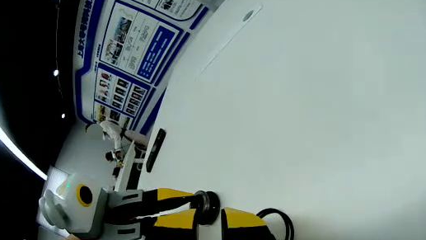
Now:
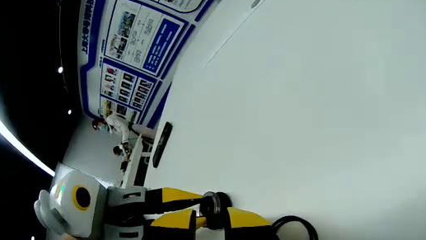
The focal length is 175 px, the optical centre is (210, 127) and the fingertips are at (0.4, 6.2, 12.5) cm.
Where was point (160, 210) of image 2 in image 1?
[156, 207]
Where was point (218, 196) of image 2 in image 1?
[208, 195]
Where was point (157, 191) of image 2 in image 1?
[153, 192]
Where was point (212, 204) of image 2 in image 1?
[202, 202]
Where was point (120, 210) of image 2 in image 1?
[119, 211]
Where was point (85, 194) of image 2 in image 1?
[87, 192]
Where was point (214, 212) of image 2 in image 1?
[203, 209]
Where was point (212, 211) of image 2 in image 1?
[201, 208]
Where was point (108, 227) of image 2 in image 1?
[107, 225]
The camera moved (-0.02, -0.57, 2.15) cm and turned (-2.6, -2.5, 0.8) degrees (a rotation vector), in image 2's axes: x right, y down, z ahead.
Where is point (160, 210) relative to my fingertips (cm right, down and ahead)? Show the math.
Same point in image 1: (156, 207)
Lens distortion: large, but it has little effect on this depth
Without the rotation = (156, 207) rotated by (2.6, 2.5, -0.8) degrees = (166, 197)
Parallax in y = 197 - 210 = -13 px
Pixels from centre = 197 - 127 = 70 px
Depth = (focal length · move down - pixels from centre · move ahead) / parallax = (175 · (-0.57) - 70 · 2.15) / (-13) = (-99.75 - 150.5) / (-13) = -250.25 / (-13) = 19.2 cm
Right of the camera ≈ -6.2 cm
Down from the camera ≈ 10.3 cm
Offset = (right, down, depth) - fingertips = (-6.2, 10.3, 19.2) - (0.4, 6.2, 12.5) = (-6.6, 4.1, 6.7) cm
Would the fingertips close on that exact spot? no
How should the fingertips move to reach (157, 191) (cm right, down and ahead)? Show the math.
Same point in image 1: (153, 192)
Lens distortion: small
Without the rotation = (153, 192) rotated by (2.6, 2.5, -0.8) degrees = (163, 183)
Parallax in y = 183 - 191 = -8 px, too small to triangulate
Estimated depth ≈ 18.8 cm
Right of the camera ≈ -6.1 cm
Down from the camera ≈ 7.5 cm
Offset = (right, down, depth) - fingertips = (-6.1, 7.5, 18.8) - (0.4, 6.2, 12.5) = (-6.5, 1.3, 6.3) cm
Would the fingertips close on that exact spot? no
